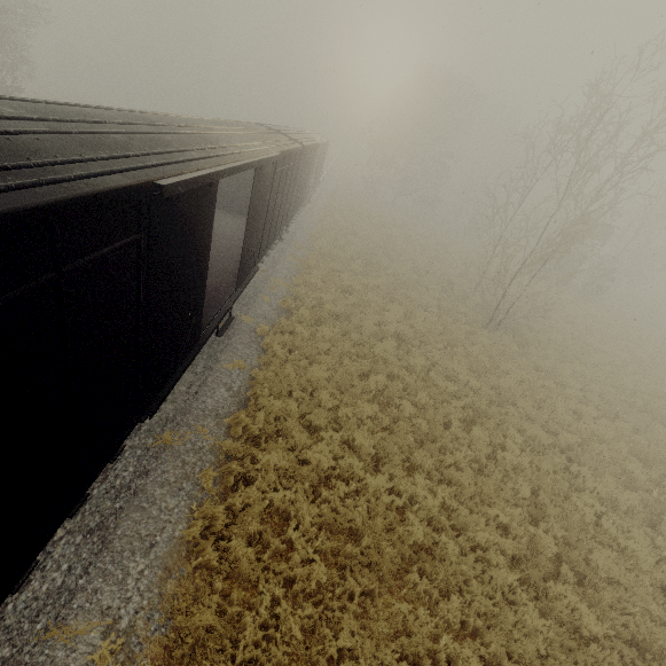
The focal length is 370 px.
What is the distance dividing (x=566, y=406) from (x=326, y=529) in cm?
1103

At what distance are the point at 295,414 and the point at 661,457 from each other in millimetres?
12134

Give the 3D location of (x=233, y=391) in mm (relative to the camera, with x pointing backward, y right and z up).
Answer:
(-8870, -2441, -1439)

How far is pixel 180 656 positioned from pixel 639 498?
37.1ft

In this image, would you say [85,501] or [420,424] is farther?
[420,424]

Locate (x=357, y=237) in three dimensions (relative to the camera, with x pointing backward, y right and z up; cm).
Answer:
(-2607, 167, 665)

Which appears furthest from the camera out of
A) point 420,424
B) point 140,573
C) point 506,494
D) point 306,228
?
point 306,228

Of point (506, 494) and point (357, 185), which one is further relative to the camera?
point (357, 185)

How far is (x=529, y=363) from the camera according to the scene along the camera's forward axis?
14705 mm

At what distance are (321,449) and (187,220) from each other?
540 centimetres

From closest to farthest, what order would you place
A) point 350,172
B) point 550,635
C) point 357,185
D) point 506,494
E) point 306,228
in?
point 550,635 < point 506,494 < point 306,228 < point 357,185 < point 350,172

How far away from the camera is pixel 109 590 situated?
479cm

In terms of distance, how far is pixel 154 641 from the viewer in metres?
4.65

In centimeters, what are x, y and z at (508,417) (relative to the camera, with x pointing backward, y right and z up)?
(-1144, 545, -266)

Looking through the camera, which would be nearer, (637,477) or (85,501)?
(85,501)

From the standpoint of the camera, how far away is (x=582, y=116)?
690 inches

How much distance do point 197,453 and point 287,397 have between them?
2.81m

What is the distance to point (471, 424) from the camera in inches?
444

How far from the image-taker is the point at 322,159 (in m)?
30.0

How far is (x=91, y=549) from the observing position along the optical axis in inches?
200
